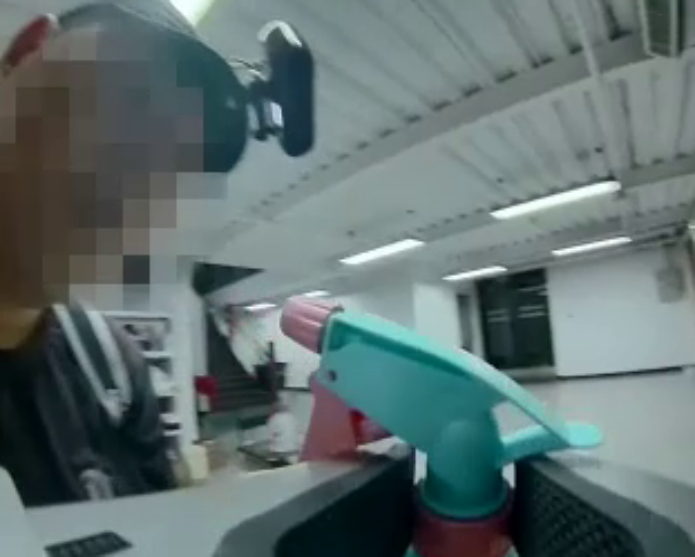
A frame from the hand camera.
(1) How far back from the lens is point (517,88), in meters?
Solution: 1.70 m
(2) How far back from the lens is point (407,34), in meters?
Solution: 1.55 m
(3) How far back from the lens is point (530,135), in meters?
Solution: 2.32 m
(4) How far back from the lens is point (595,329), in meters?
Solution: 4.70 m
